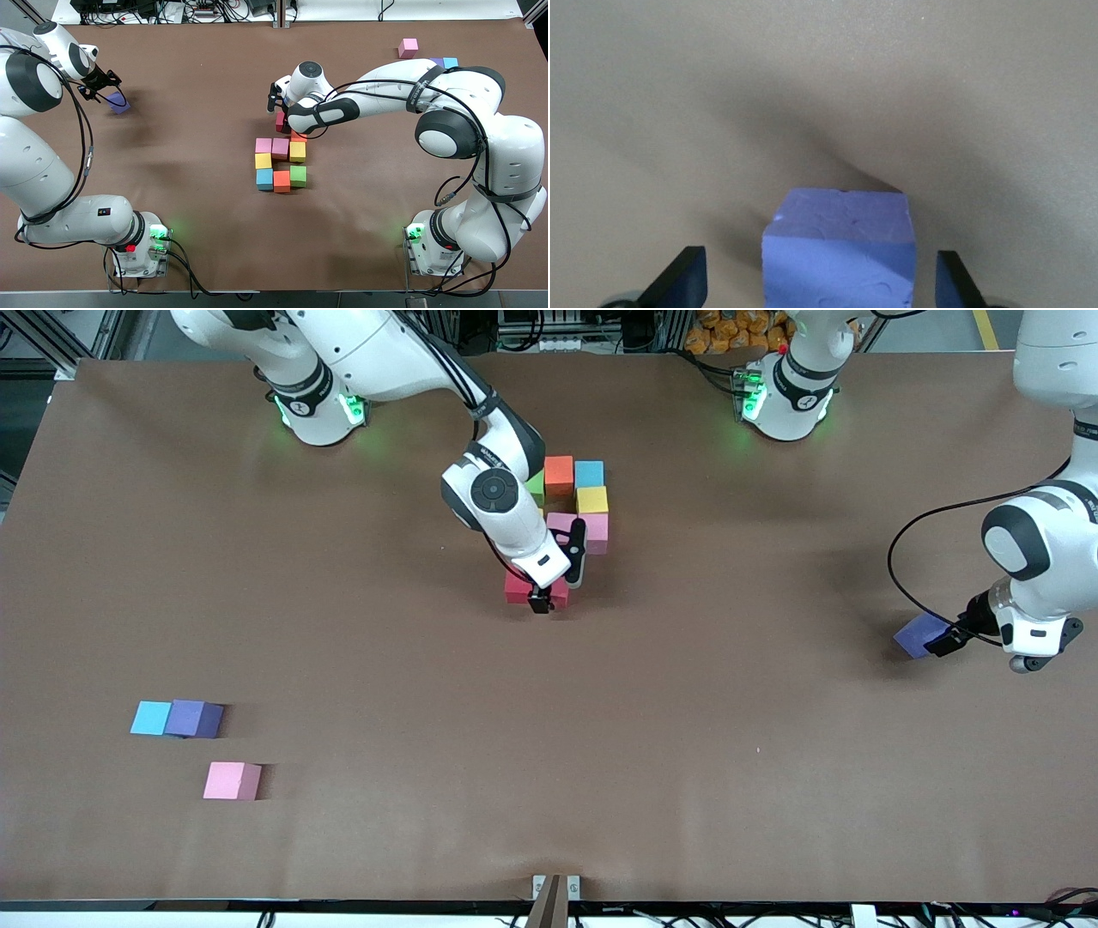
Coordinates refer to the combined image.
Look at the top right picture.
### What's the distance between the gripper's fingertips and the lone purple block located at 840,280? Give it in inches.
0.5 in.

